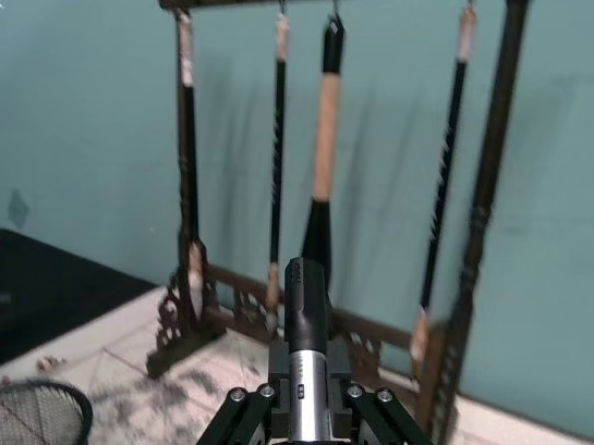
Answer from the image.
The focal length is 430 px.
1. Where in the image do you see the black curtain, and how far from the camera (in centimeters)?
There isn't a black curtain in this view.
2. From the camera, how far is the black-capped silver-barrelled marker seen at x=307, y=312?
Its depth is about 16.3 cm.
